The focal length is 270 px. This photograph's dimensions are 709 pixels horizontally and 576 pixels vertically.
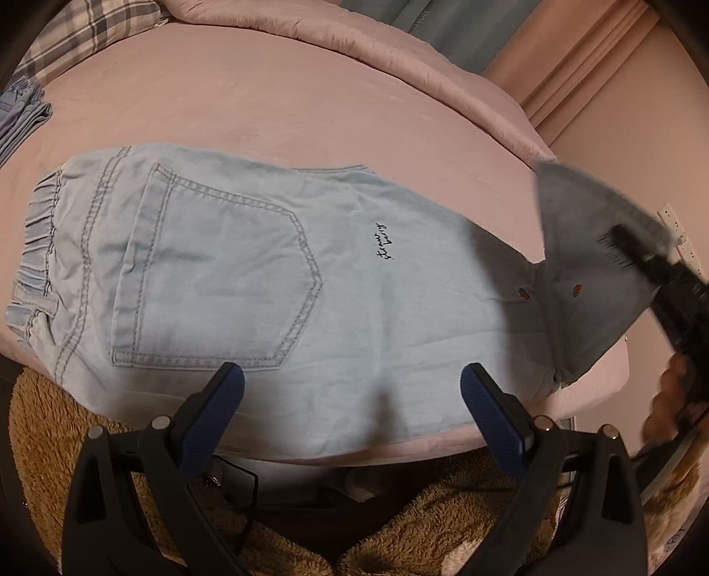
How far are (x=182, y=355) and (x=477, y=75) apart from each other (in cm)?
162.0

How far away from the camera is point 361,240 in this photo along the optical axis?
0.652ft

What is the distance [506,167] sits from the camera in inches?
20.62

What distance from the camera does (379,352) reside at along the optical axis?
0.533 ft

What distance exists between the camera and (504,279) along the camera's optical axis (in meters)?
0.257

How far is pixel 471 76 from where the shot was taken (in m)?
0.910

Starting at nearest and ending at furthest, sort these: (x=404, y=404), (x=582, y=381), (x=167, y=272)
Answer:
(x=167, y=272)
(x=404, y=404)
(x=582, y=381)

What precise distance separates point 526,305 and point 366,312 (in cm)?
20.0

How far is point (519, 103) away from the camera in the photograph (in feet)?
3.541

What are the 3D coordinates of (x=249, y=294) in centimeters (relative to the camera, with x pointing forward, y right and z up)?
(14.3, -6.0, -0.2)

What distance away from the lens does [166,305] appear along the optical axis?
0.119 meters

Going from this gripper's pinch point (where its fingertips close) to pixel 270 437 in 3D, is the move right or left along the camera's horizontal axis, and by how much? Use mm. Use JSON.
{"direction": "left", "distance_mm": 43}

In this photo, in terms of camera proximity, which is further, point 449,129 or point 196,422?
point 449,129

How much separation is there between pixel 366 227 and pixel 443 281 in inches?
3.03

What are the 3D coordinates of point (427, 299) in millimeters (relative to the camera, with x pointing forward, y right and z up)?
(200, 53, -7)

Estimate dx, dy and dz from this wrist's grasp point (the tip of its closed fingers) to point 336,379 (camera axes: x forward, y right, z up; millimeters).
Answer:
(13, -11, -14)

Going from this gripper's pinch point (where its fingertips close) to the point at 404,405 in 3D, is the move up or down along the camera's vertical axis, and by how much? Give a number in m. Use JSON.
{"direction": "down", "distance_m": 0.035}

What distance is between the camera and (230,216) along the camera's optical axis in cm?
15.7

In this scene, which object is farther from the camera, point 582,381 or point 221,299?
point 582,381

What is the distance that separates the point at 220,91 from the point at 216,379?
1.029 ft

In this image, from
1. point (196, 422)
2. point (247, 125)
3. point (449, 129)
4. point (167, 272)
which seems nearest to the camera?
point (196, 422)

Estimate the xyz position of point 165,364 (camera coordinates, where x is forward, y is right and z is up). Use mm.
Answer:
(106, -94, -37)

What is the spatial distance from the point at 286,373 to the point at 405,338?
8.1 centimetres

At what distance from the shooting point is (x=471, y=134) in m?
0.526

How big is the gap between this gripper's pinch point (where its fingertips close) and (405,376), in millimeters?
48

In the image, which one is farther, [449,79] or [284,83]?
[449,79]

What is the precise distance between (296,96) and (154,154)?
208 millimetres
